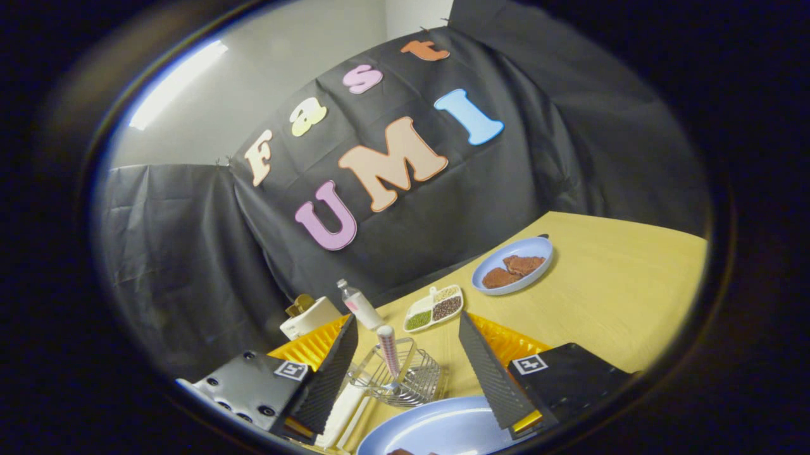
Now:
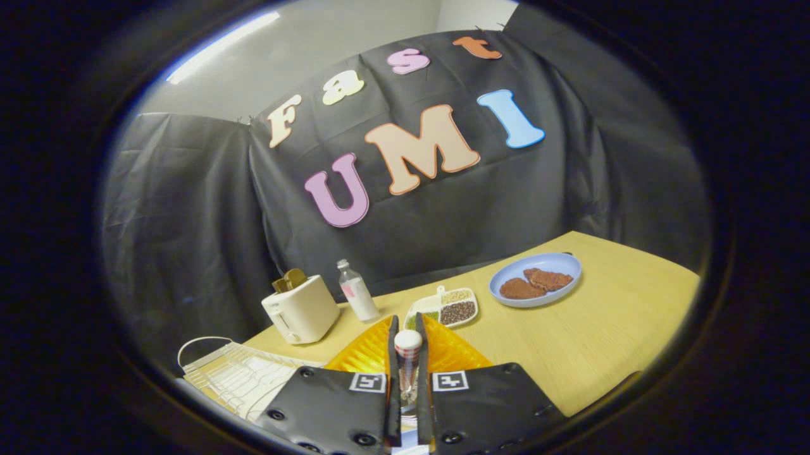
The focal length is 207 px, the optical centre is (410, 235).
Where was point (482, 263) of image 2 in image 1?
[470, 258]
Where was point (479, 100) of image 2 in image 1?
[436, 104]
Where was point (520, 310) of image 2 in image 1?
[500, 297]
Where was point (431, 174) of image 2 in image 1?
[406, 186]
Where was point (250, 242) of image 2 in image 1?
[257, 276]
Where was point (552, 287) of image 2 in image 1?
[527, 272]
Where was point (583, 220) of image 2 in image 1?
[560, 198]
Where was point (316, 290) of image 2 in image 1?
[324, 309]
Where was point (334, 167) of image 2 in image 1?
[317, 196]
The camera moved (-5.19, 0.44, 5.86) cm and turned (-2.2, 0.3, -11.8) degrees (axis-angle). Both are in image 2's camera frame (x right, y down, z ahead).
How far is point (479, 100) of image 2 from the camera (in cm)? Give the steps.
Match in image 1: (436, 104)
Lens distortion: too large to triangulate
Depth ~ 60.6 cm
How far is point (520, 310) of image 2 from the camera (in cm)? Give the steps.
Match in image 1: (500, 297)
Lens distortion: too large to triangulate
Depth ~ 32.2 cm
